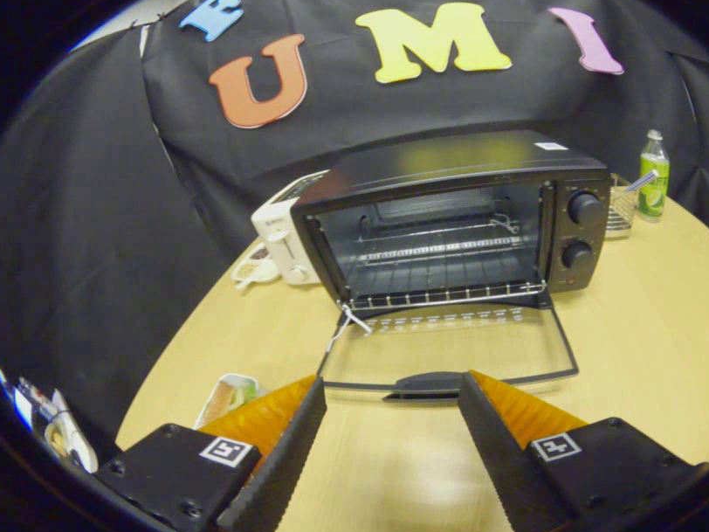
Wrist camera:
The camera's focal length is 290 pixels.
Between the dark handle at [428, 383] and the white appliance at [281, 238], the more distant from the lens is the white appliance.
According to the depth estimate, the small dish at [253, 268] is 0.598 m from the camera.
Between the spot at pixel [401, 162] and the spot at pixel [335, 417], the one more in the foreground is the spot at pixel [335, 417].
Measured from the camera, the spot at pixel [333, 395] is 0.279 m away.
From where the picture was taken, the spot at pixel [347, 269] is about 0.367 m away.
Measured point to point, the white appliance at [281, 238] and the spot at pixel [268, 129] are 0.501 m apart.
